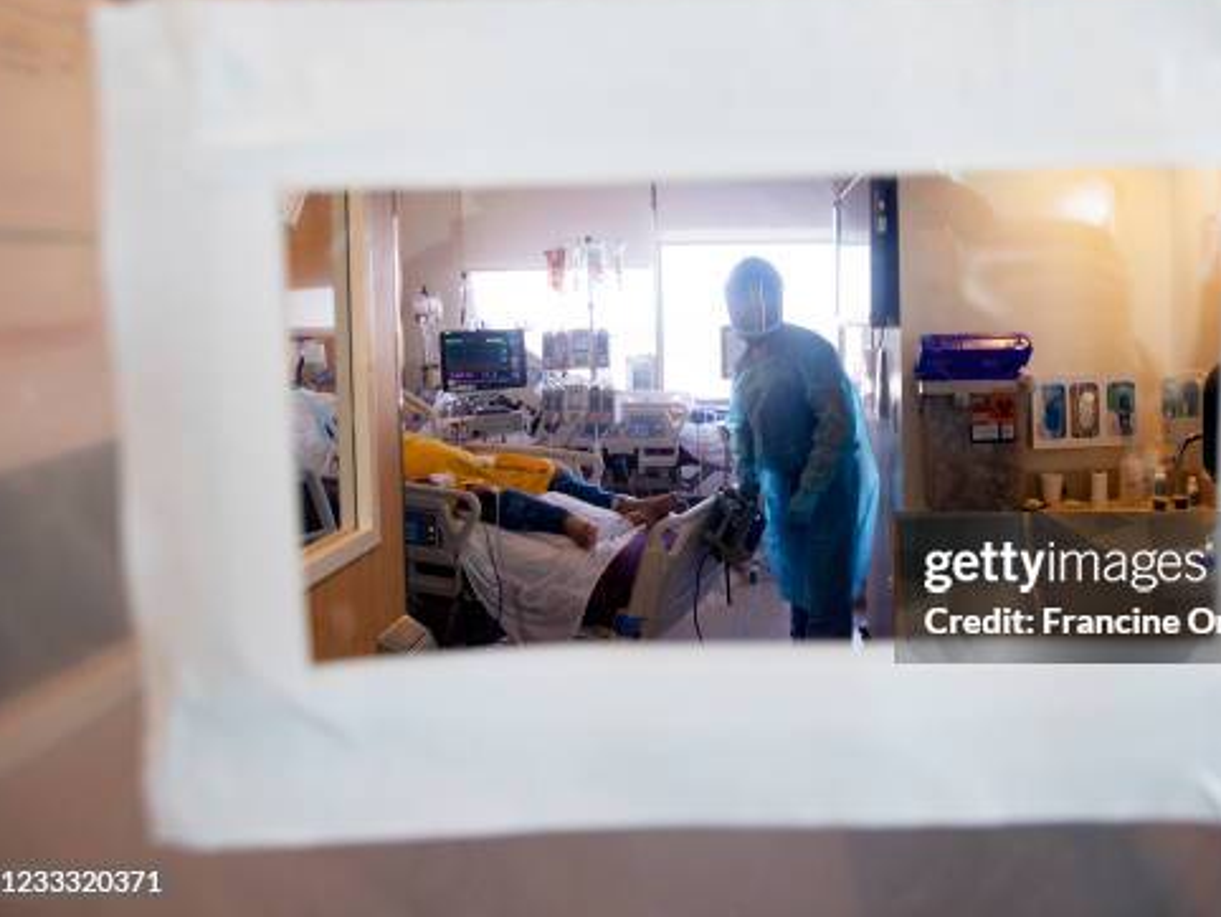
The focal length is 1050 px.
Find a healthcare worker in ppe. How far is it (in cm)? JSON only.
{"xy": [799, 454], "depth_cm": 415.4}
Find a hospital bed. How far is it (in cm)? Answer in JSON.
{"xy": [462, 535], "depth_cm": 411.2}
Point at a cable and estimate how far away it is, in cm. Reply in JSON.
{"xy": [495, 568], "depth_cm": 416.0}
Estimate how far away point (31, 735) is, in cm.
143.1
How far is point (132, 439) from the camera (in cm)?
137.8
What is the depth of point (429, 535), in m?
4.122
